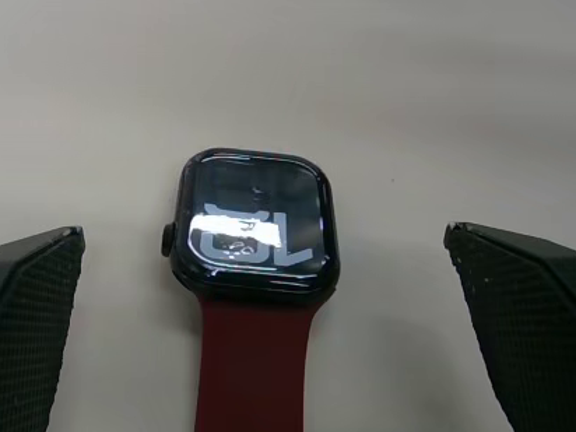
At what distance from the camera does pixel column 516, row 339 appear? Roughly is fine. It's 9 cm away.
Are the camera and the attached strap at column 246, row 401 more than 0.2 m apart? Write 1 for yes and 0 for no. 0
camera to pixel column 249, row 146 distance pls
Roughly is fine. It's about 14 cm away.
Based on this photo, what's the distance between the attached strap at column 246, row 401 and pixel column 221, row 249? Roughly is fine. Around 3 cm, point to point.
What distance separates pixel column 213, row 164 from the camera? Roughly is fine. Roughly 12 cm.
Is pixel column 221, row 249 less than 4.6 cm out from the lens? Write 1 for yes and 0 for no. 0
